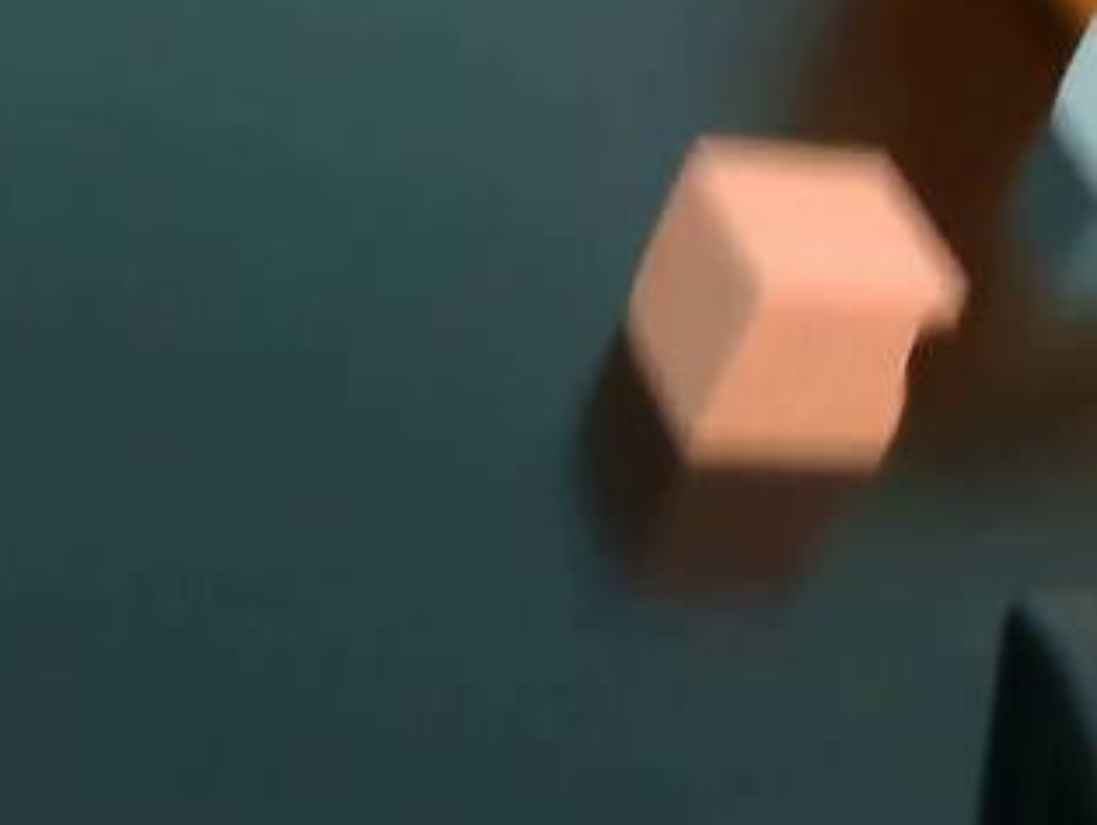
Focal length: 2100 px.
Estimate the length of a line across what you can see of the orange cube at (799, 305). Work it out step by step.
Real span ≈ 5.8 cm
Edge pixels: (627, 305), (959, 305)
Apparent span = 959 - 627 = 332 px
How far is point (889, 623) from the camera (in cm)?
33.0
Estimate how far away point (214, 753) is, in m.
0.276
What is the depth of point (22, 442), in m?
0.314
